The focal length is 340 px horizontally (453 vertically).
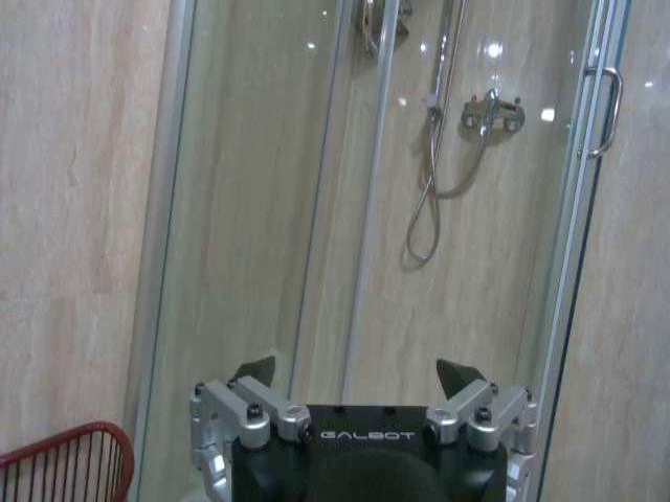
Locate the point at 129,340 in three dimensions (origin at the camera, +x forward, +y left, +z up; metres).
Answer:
(0.742, 0.459, -0.146)

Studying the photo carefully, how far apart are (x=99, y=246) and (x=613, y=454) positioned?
4.901 feet

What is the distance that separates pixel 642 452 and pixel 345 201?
3.899 ft

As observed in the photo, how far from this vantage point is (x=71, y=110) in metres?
0.59

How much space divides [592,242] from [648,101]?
370mm

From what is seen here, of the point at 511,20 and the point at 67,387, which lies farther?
the point at 511,20

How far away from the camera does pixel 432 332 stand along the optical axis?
1.31 meters

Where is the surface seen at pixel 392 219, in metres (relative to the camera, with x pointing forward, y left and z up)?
(1.403, -0.212, 0.100)

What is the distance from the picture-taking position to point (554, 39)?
1203 mm

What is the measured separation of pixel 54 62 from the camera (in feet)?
1.85

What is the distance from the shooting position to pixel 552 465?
1.12 metres

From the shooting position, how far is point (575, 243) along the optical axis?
81.2 cm

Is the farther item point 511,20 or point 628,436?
point 511,20

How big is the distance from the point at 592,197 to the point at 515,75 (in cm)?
58.4

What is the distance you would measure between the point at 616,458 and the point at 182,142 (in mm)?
1439

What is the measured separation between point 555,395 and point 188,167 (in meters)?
0.95

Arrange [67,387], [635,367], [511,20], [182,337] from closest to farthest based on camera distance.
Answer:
[67,387] → [182,337] → [635,367] → [511,20]

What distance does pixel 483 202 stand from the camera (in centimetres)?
127.1

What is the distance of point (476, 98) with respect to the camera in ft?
4.24

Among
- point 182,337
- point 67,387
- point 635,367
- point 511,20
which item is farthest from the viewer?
point 511,20

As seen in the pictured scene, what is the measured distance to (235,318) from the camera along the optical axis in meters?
0.71

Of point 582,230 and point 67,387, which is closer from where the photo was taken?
point 67,387

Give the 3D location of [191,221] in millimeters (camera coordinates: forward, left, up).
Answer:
(787, 343, 52)
